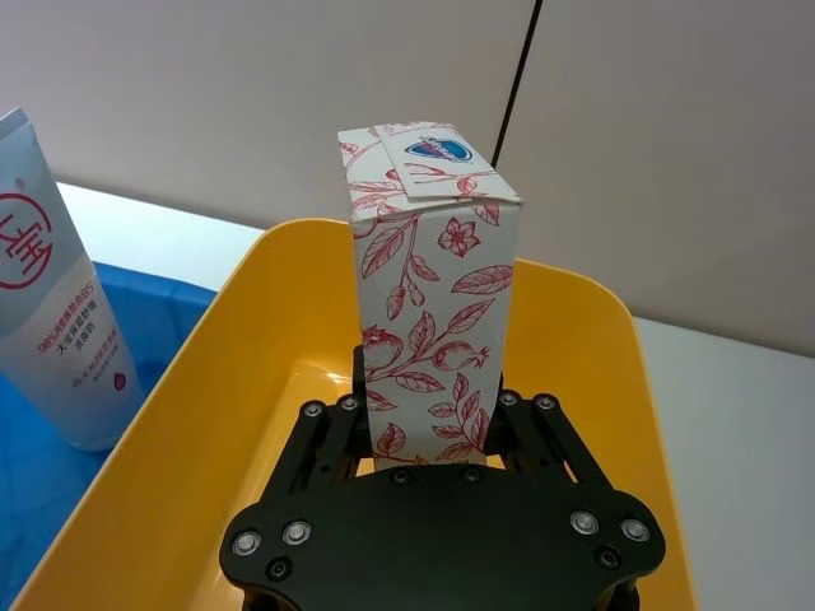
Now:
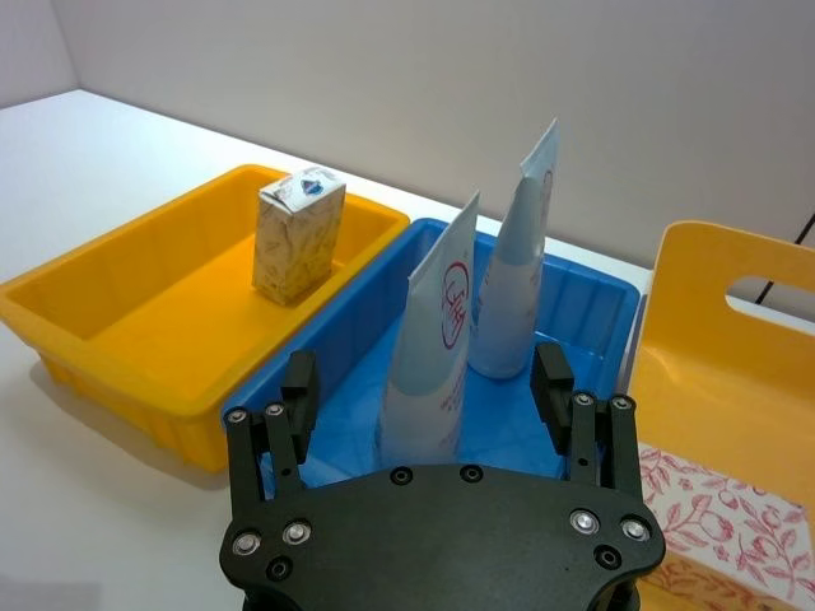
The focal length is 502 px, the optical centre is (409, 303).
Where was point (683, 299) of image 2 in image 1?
[322, 297]
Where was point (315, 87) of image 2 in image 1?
out of view
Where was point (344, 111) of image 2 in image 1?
out of view
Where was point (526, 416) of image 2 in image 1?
hidden
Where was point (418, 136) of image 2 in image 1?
[24, 94]
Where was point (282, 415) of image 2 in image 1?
on the gripper
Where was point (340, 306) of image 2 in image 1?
out of view
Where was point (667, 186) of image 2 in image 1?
[337, 145]
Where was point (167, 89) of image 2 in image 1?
out of view
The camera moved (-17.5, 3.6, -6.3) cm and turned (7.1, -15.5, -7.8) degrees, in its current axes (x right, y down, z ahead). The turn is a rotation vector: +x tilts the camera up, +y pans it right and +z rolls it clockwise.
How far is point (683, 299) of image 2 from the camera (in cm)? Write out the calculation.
Match in image 1: (322, 297)
Lens distortion: small
With the camera's turn undone = (322, 297) rotated by (-7.1, 15.5, 7.8) degrees = (456, 357)
Disparity in x = 456 − 683 = -227 px
Pixels from centre = 456 − 409 = 47 px
Depth = (focal length × move right − pixels from centre × move ahead) / disparity = (502 × (-17.5) − 47 × (-6.3)) / (-227) = (-8785 − (-296.1)) / (-227) = -8488.9 / (-227) = 37.4 cm
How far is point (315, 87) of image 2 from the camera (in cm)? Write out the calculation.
Match in image 1: out of view, so can't triangulate
Estimated depth ≈ 55.7 cm
